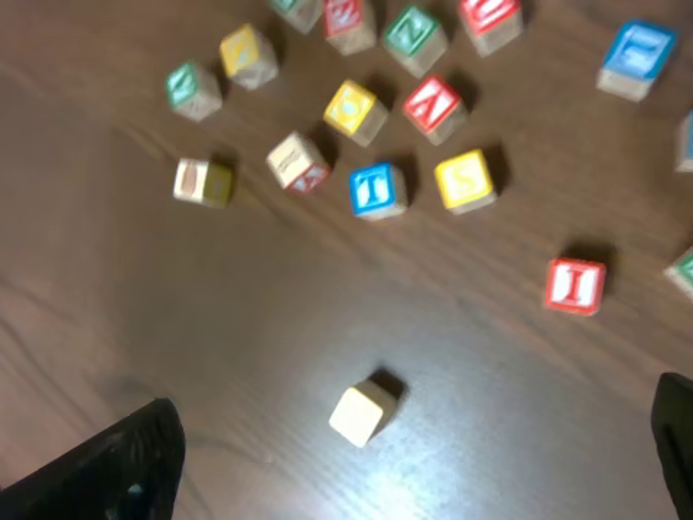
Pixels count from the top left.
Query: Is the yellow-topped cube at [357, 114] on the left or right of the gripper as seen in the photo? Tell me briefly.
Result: Hmm, left.
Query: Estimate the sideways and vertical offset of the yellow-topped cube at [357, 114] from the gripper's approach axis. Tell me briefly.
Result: You'd move 34 millimetres left and 25 millimetres up.
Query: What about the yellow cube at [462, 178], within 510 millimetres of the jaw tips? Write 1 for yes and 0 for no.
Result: 1
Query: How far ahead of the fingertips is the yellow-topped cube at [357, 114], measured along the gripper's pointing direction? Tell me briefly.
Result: 272 millimetres.
